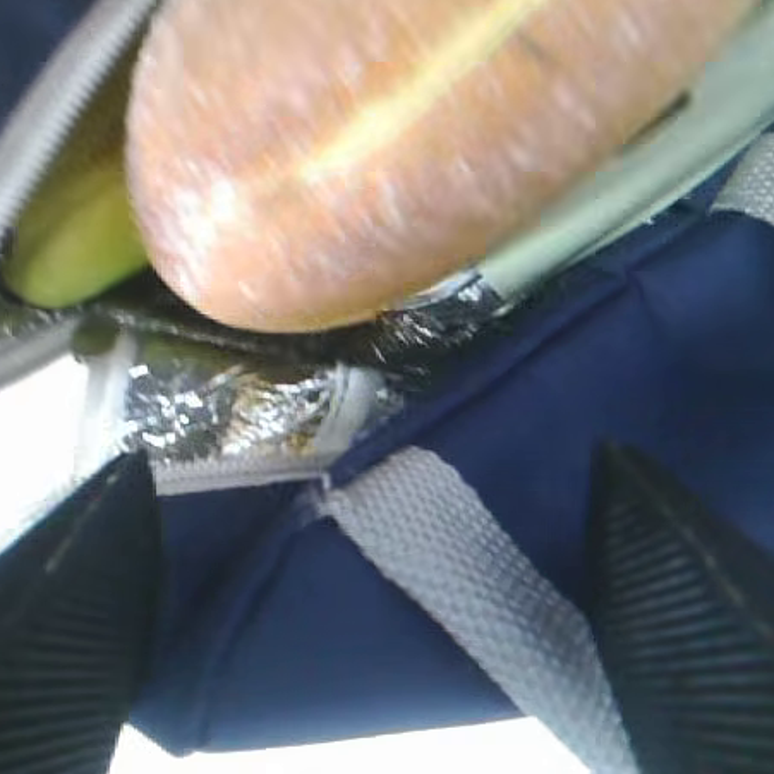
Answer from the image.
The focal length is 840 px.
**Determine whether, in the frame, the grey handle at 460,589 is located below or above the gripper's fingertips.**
below

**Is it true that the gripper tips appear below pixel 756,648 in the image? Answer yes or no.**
no

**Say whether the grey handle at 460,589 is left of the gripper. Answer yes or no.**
no

